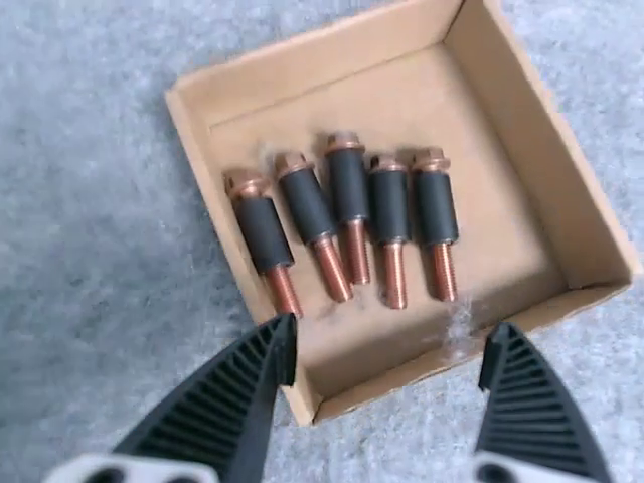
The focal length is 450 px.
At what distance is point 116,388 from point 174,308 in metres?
0.043

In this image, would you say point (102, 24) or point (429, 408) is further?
point (102, 24)

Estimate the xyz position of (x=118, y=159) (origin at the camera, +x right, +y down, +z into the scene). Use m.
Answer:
(-0.110, -0.042, 0.232)

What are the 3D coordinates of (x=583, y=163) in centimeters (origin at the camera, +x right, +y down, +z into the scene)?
(10.8, -3.4, 19.7)

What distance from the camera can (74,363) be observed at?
0.207m

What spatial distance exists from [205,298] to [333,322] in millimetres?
62

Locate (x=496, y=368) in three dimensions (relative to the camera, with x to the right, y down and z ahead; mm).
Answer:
(36, 28, 102)

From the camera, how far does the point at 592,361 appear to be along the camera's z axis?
0.217 m

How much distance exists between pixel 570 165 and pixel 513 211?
1.56 inches

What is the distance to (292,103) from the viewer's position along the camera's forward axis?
0.241 metres

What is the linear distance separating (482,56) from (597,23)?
0.296ft

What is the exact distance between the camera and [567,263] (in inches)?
8.75

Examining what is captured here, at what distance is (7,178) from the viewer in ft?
0.745

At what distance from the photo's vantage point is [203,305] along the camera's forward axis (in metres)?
0.216

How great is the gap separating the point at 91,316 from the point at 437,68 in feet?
0.714

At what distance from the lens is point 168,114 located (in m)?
0.240

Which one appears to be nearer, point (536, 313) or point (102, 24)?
point (536, 313)

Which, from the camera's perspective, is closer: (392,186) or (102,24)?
(392,186)

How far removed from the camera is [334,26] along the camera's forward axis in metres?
0.211

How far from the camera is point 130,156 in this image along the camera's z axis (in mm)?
233

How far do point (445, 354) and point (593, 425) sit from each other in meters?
0.082
